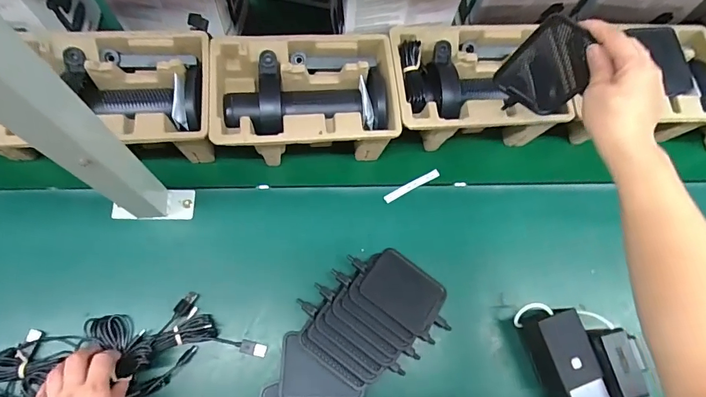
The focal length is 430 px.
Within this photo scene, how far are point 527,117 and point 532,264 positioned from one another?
0.706ft

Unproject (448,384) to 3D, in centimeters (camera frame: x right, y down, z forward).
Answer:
(13.6, 26.6, 60.8)

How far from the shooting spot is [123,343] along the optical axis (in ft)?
1.630

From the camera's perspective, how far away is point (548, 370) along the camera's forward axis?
503mm

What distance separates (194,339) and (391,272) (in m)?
0.251

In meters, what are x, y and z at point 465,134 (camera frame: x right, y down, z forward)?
(0.169, -0.095, 0.637)

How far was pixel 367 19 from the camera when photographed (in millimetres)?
534

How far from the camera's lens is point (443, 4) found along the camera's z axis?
1.797ft

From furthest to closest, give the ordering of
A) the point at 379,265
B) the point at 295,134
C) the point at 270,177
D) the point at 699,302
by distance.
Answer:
the point at 270,177 > the point at 379,265 > the point at 295,134 > the point at 699,302

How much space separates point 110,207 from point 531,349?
555 millimetres

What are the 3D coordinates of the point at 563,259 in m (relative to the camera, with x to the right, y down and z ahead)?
(0.293, 0.086, 0.595)

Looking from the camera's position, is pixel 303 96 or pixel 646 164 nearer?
pixel 646 164

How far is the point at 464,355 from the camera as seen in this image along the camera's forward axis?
0.618 metres

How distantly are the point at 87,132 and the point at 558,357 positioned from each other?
0.530 m

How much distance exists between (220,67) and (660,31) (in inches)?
23.19

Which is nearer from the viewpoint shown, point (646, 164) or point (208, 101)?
point (646, 164)

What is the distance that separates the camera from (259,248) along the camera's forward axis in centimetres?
58.2

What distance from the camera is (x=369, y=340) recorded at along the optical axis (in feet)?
1.654

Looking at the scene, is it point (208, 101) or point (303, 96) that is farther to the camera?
point (303, 96)

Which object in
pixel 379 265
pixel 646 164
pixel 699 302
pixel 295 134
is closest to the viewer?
pixel 699 302

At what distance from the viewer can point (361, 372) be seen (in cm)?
49.6

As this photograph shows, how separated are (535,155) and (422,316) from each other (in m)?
0.301

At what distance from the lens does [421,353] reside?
2.073 ft
